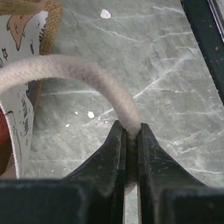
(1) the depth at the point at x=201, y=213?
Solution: Approximately 4 cm.
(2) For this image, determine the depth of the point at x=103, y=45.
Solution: Approximately 29 cm.
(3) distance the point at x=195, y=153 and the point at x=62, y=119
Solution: Somewhere around 15 cm.
